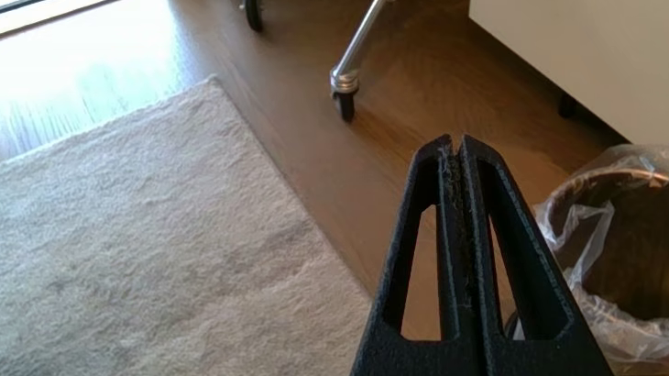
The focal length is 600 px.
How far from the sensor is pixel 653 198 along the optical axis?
61.8cm

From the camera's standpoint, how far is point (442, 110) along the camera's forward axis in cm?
115.1

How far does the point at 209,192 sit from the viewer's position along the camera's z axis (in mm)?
1067

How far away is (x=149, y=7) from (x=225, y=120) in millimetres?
484

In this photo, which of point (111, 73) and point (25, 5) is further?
point (25, 5)

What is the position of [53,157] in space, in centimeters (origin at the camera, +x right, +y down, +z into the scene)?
(-51.2, -5.6, 116.4)

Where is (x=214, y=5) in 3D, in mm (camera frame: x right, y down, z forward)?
(-279, -433, 1462)

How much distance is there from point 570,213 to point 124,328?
26.16 inches

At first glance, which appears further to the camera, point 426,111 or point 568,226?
point 426,111

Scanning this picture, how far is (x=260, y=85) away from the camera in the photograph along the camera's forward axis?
49.16 inches

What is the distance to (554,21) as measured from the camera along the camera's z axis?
0.938 meters

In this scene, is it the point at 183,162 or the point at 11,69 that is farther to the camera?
the point at 11,69

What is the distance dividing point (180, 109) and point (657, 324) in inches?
38.45

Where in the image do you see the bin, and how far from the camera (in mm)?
(657, 252), 649 mm

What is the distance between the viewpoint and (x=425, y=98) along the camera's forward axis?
46.43 inches

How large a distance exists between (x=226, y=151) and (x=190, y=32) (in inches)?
16.35

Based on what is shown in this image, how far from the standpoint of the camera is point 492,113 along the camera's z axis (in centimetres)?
113.6

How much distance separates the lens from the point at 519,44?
1050mm
